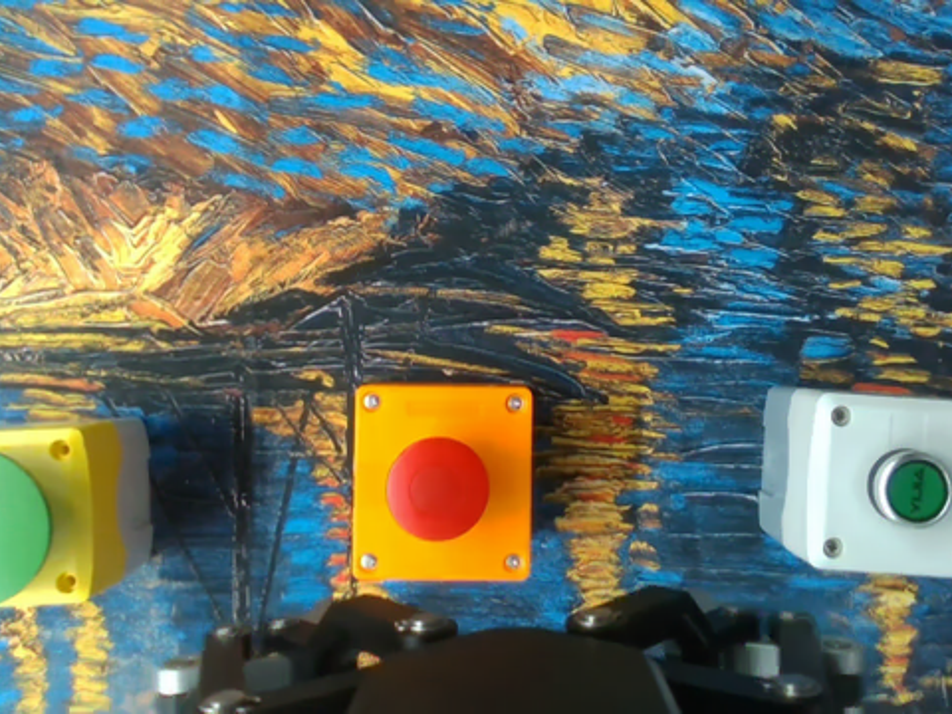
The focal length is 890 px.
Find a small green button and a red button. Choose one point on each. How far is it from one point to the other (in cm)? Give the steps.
Small green button: at (915, 484), depth: about 34.8 cm
Red button: at (439, 484), depth: about 34.0 cm
Gap in the image plane: about 18.4 cm
Depth gap = 34.8 - 34.0 = 0.8 cm
Distance = sqrt(gap in the image plane^2 + depth gap^2) = sqrt(18.4^2 + 0.8^2) = 18.4 cm
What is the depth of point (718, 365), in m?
0.433
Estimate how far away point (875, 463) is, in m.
0.358
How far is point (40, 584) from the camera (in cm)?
34.7
